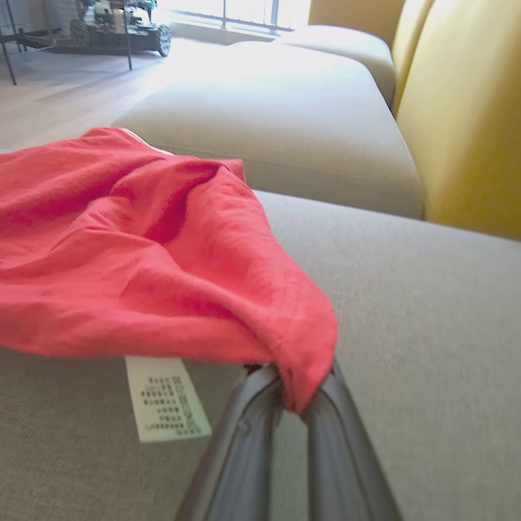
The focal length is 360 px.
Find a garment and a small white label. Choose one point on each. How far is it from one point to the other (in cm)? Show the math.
Garment: at (84, 247), depth ≈ 19.5 cm
Small white label: at (171, 418), depth ≈ 17.0 cm
Difference across the image ≈ 10.0 cm
Depth difference = 19.5 − 17.0 = 2.5 cm
Straight-line distance = √(difference across the image² + depth difference²) = √(10.0² + 2.5²) = 10.3 cm
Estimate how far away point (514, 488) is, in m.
0.172
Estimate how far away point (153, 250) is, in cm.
18.9
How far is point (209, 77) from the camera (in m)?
0.832
